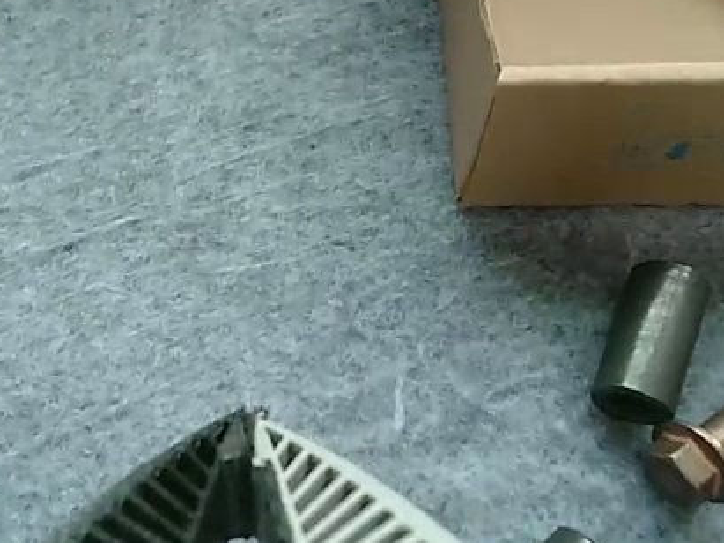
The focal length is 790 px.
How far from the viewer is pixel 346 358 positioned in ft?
0.631

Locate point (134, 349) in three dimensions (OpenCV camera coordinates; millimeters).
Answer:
(-56, 19, 192)

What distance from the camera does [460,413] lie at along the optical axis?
187 millimetres

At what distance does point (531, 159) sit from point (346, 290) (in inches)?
2.12

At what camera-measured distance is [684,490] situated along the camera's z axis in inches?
6.77

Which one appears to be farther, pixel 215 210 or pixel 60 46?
pixel 60 46

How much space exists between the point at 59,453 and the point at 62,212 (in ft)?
0.216

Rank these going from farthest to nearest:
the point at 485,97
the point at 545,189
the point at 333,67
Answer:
the point at 333,67 > the point at 545,189 > the point at 485,97

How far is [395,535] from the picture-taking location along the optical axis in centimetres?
9.8

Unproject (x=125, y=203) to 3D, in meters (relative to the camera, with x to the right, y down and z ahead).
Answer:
(-0.063, -0.018, 0.210)

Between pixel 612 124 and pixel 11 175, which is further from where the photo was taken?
pixel 11 175

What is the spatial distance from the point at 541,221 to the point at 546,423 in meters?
0.054

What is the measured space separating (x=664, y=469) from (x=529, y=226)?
68mm

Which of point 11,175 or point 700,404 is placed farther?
point 11,175

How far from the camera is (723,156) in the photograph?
0.627ft

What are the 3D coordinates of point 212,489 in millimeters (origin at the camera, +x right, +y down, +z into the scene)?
(-21, 31, 109)

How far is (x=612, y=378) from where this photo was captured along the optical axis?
17.9 cm

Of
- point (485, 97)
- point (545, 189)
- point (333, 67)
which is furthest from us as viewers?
point (333, 67)

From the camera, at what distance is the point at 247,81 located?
0.229m

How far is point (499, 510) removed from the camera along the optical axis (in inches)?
7.00

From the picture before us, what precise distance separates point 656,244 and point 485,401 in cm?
6.1

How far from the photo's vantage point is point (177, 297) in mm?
199

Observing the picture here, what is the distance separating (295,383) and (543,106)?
83 millimetres
